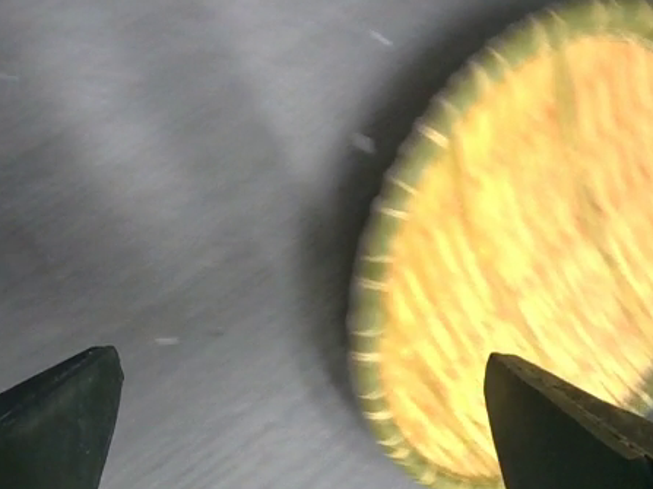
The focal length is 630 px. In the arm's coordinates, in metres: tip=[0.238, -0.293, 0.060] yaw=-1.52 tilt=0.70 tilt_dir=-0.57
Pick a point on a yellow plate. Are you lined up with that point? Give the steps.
Yellow plate: pixel (545, 250)
Where the gripper would land, going straight down: (237, 311)
Offset right in the picture ≈ 0.113 m
Offset up in the picture ≈ 0.006 m
Picture right, in the arm's axes = (cos(yaw), sin(yaw)) = (cos(-1.52), sin(-1.52)) = (0.051, -0.999)
Picture up, in the arm's axes = (-sin(yaw), cos(yaw)) = (0.999, 0.051)
Move = offset right × picture right + offset up × picture up = 0.113 × (0.051, -0.999) + 0.006 × (0.999, 0.051) = (0.012, -0.113) m
Goal = tip + move = (0.238, -0.293) + (0.012, -0.113) = (0.250, -0.406) m
Length of the move = √(0.012² + (-0.113)²) = 0.114 m
Lined up (within 0.02 m)? 0.114 ≥ 0.02, so no
